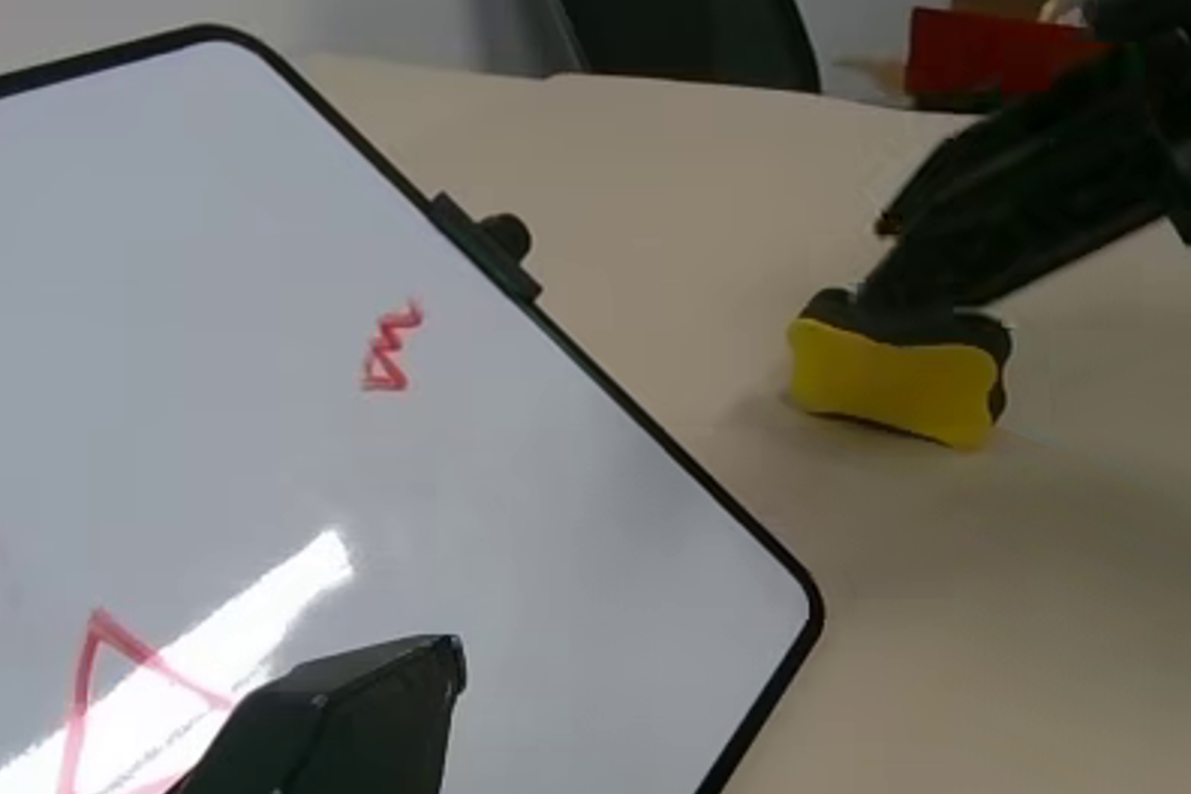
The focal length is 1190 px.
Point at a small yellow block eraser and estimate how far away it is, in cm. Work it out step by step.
Location: (903, 371)
Endpoints: (789, 350), (1003, 386)
Size in pixels = √((1003 − 789)² + (386 − 350)²) = 217 px
Actual size ≈ 6.7 cm
Distance = focal length × actual size ÷ size in pixels = 1190 × 6.7 ÷ 217 = 36.7 cm
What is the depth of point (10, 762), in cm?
17.0
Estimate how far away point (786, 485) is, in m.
0.344
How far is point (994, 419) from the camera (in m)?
0.365
